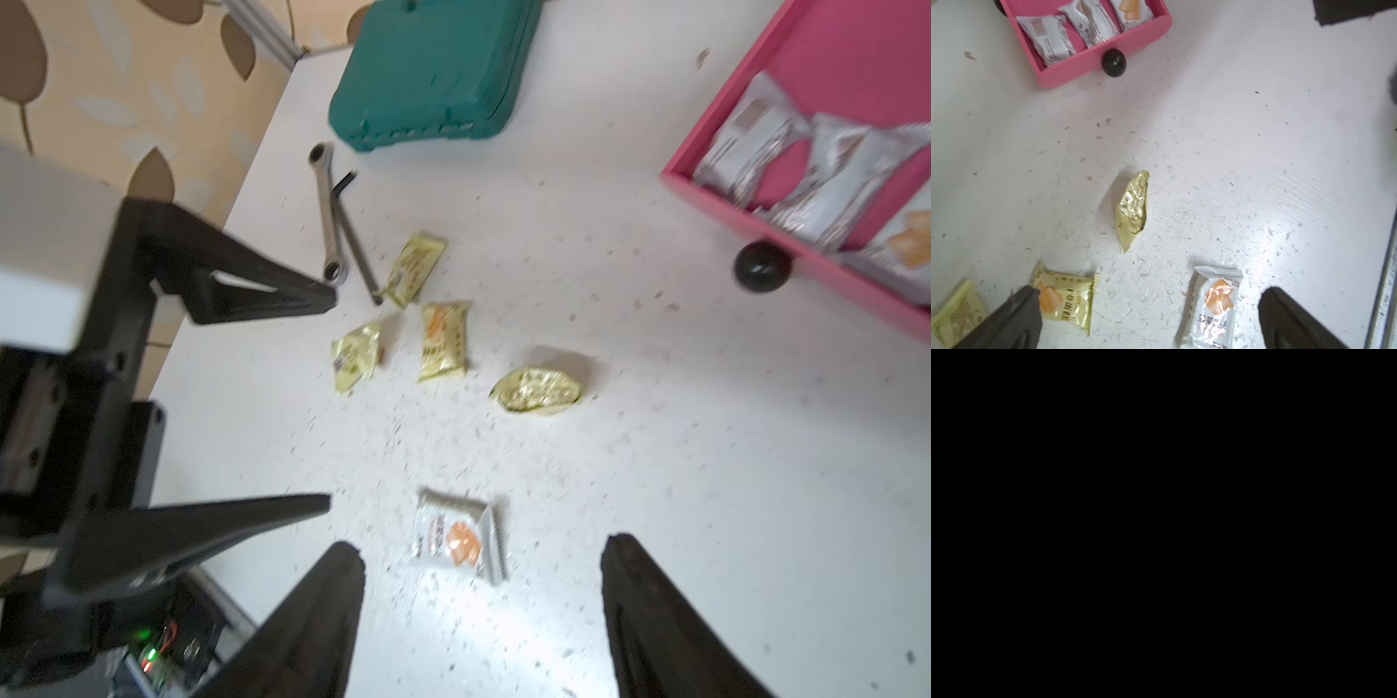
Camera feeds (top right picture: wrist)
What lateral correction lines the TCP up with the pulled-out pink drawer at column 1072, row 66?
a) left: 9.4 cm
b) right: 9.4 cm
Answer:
a)
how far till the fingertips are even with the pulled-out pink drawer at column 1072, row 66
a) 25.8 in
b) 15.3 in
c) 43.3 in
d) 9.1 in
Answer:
d)
